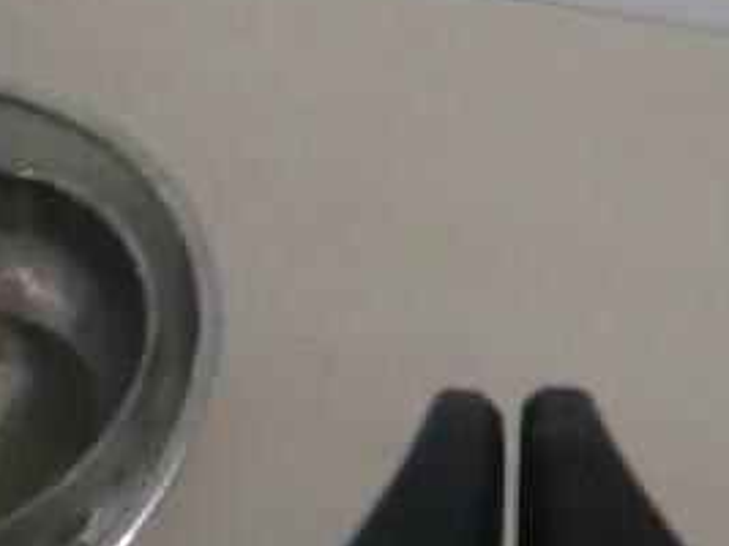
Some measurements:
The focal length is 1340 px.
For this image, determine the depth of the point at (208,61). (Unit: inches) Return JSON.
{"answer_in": 21.8}
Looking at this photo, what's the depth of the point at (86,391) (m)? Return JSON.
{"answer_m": 0.395}
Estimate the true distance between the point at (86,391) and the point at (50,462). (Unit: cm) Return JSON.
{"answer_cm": 2.1}
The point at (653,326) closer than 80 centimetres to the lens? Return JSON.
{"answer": true}
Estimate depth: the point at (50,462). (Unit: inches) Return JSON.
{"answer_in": 15.2}
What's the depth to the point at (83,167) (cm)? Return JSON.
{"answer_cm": 41.1}
